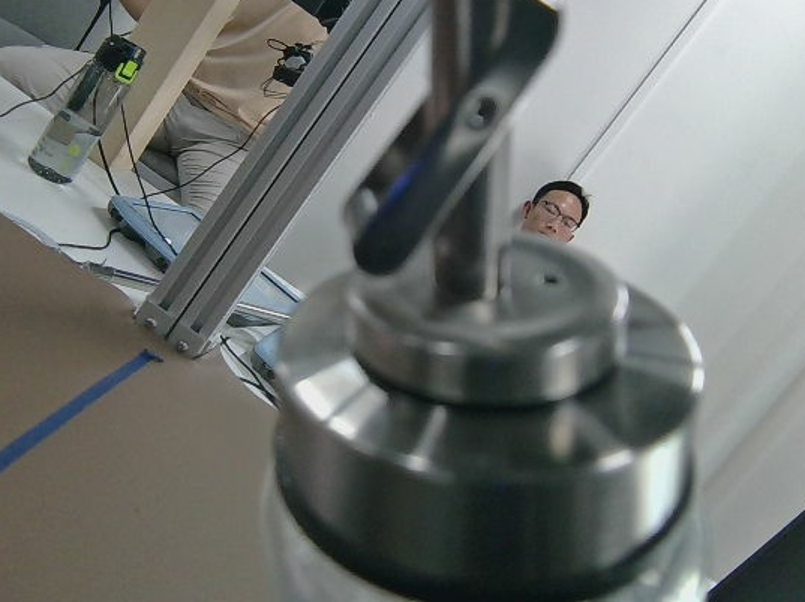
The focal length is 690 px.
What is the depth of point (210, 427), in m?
0.53
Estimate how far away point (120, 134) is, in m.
1.19
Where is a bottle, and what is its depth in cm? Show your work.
Position in the image: (72, 134)
Edges: (45, 176), (130, 43)
Span in pixels = √((130 − 45)² + (176 − 43)²) = 158 px
Real span ≈ 23.5 cm
Distance = focal length × real span ÷ span in pixels = 690 × 23.5 ÷ 158 = 102.6 cm
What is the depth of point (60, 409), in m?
0.44
